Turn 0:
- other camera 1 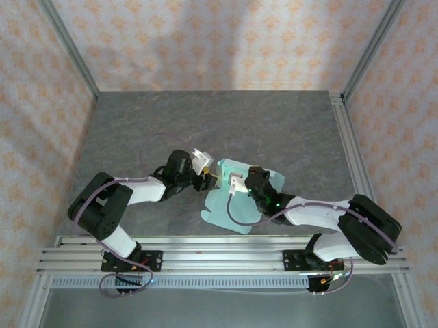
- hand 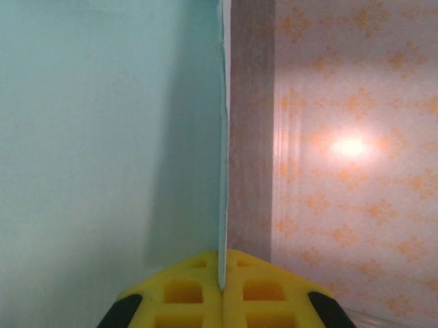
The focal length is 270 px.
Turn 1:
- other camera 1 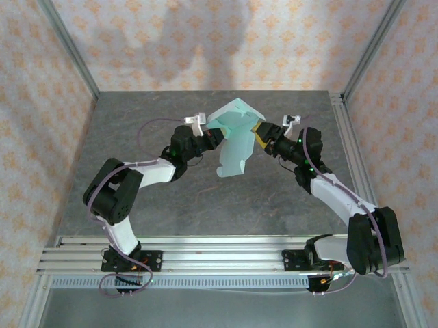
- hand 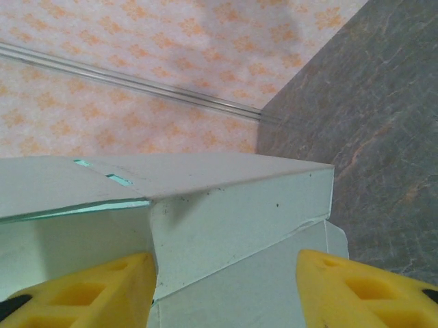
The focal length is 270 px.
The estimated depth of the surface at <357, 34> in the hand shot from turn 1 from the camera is forty-six centimetres.
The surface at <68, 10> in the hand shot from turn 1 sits sixty centimetres from the camera.
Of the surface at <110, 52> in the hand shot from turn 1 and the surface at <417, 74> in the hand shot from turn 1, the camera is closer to the surface at <417, 74> in the hand shot from turn 1.
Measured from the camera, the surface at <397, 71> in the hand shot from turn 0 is forty-five centimetres away.
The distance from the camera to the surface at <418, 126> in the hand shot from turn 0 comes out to forty-six centimetres.
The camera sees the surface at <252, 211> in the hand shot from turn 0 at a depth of forty-eight centimetres.
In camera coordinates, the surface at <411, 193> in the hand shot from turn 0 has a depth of fifty centimetres.
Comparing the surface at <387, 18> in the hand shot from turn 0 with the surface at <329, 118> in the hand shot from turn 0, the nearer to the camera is the surface at <387, 18> in the hand shot from turn 0.
